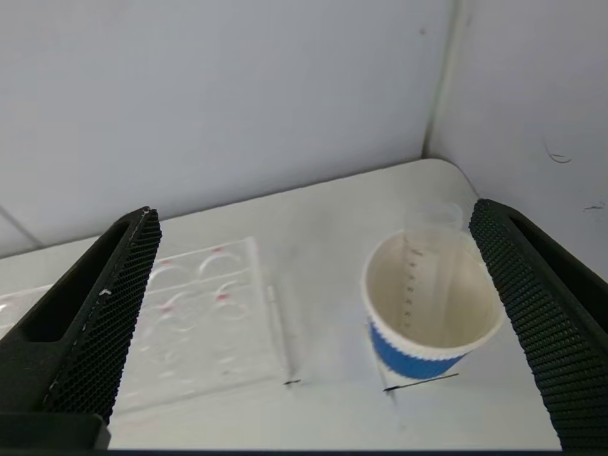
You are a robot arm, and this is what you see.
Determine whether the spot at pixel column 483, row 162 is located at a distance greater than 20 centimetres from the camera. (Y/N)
Y.
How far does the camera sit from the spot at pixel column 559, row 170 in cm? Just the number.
26.5
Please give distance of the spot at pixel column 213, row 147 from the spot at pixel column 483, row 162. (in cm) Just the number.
22.9
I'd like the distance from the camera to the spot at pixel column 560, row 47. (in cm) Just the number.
24.0
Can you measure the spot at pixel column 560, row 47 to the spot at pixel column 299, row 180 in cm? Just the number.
23.7
